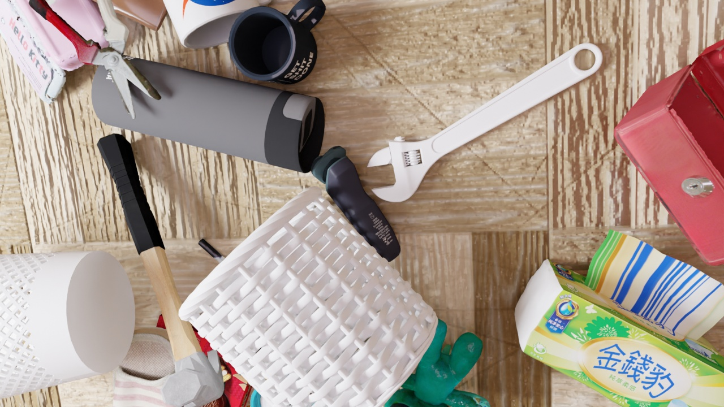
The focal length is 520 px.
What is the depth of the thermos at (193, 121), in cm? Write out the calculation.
Edges: (92, 82), (322, 138)
Actual span across the view ≈ 26.3 cm
Span in pixels = sqrt((322 - 92)^2 + (138 - 82)^2) = 237 px
Depth = focal length * actual span / span in pixels = 520 * 26.3 / 237 = 57.7 cm
